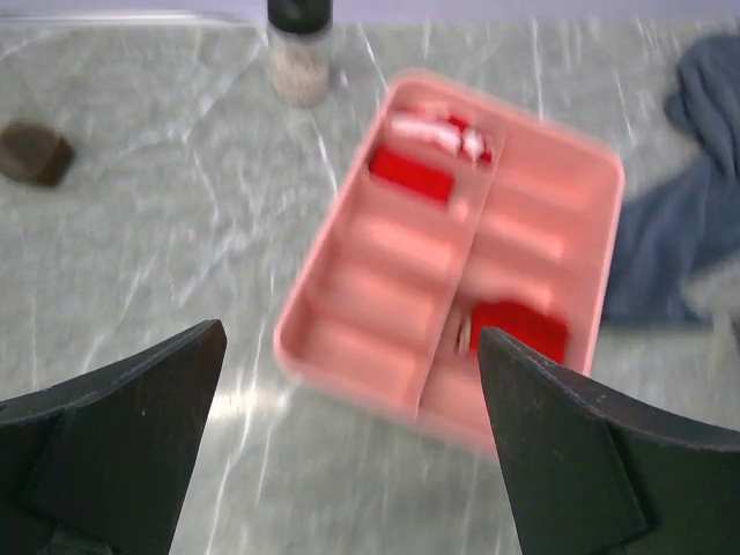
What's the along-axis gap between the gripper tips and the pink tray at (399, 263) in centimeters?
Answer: 17.5 centimeters
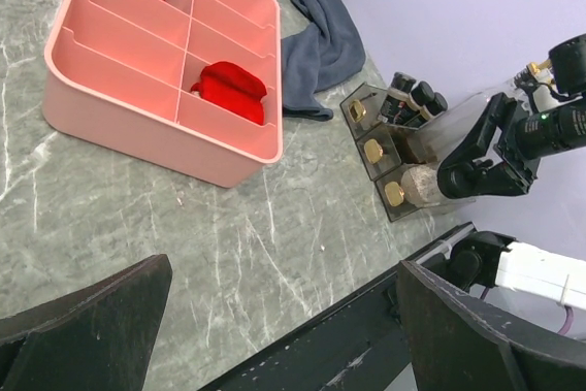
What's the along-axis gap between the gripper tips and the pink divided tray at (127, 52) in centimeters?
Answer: 33.9 centimeters
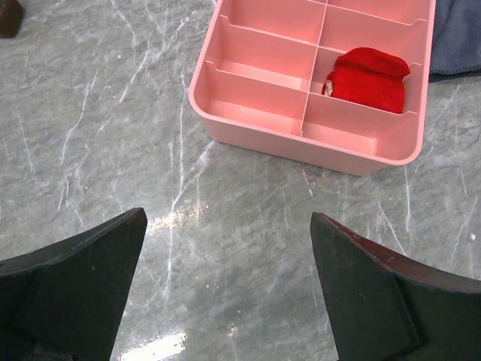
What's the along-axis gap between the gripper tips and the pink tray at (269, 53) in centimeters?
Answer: 26.5 centimeters
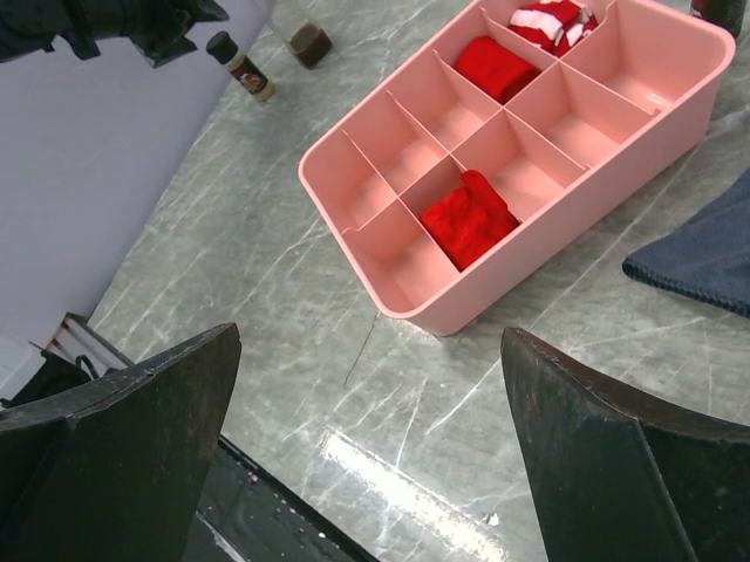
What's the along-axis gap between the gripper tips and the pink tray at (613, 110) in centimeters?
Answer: 25.7 centimeters
